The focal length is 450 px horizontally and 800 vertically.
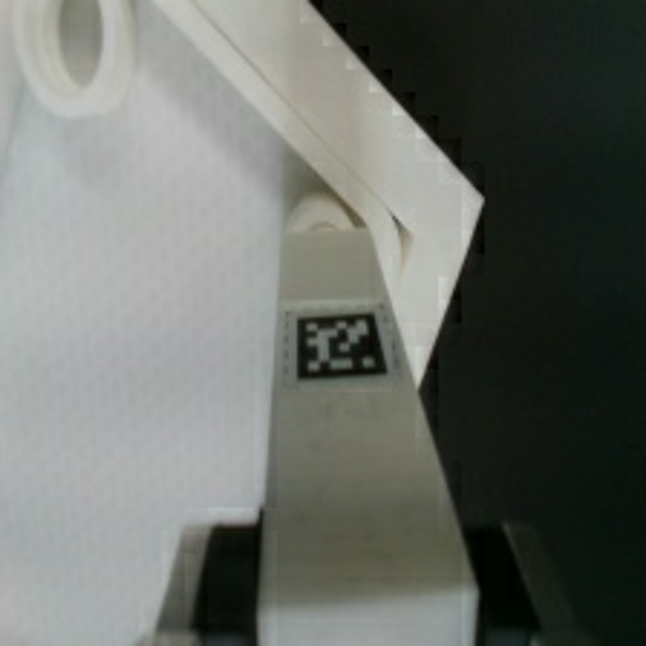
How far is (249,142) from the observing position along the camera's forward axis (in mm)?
189

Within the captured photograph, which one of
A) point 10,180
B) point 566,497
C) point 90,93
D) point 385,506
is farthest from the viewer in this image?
point 566,497

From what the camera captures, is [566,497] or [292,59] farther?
[566,497]

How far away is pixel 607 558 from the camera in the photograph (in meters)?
0.235

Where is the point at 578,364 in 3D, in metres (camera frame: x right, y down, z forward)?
(0.119, 0.013, 0.218)

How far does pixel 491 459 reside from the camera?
22.1 centimetres

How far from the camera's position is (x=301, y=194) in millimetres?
194

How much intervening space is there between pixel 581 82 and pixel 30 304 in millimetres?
241

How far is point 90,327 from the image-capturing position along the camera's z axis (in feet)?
0.639

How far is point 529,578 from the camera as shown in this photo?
77 millimetres

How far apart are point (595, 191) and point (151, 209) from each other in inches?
7.69

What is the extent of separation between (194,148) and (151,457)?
8.0 cm

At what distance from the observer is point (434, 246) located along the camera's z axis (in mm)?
176

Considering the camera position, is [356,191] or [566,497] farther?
[566,497]

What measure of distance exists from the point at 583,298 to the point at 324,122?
0.442 ft

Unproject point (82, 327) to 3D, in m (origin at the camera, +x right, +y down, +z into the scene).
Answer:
(-0.104, 0.002, 0.195)

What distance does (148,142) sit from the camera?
186 millimetres

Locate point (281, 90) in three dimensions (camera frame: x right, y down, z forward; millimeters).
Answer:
(-17, -46, 163)

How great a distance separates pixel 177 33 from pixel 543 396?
187 millimetres

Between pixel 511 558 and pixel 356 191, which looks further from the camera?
pixel 356 191

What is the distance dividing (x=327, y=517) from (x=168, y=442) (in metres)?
0.153

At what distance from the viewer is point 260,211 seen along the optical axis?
0.194 meters

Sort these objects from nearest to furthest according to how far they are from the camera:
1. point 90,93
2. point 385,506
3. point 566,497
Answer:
point 385,506
point 90,93
point 566,497
